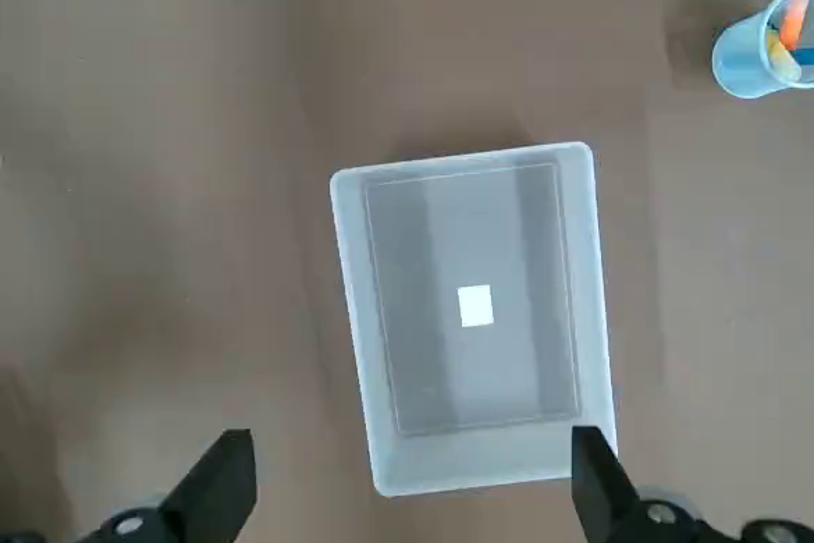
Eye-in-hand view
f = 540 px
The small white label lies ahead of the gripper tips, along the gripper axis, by 442 millimeters.
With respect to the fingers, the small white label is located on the right.
